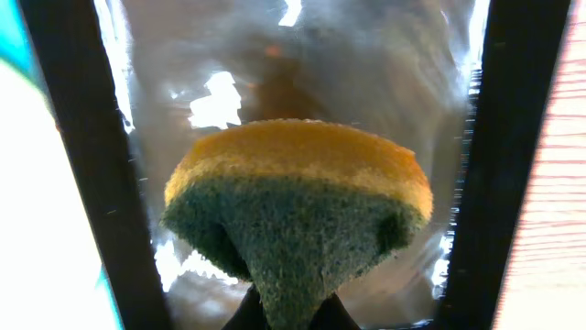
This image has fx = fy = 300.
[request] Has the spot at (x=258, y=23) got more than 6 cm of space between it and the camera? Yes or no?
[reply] Yes.
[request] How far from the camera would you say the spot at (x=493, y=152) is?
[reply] Roughly 13.7 cm.
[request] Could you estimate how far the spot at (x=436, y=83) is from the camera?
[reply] Roughly 14.4 cm.
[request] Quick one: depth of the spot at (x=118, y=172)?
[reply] Roughly 13.9 cm.
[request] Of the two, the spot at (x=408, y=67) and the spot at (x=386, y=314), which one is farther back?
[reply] The spot at (x=386, y=314).
